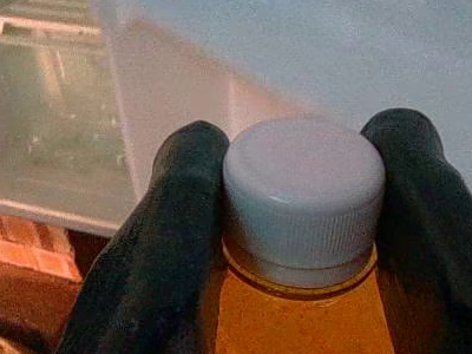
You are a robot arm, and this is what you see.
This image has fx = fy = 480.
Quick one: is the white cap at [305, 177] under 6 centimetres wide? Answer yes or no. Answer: Yes.
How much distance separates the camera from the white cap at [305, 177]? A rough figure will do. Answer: About 3 inches.
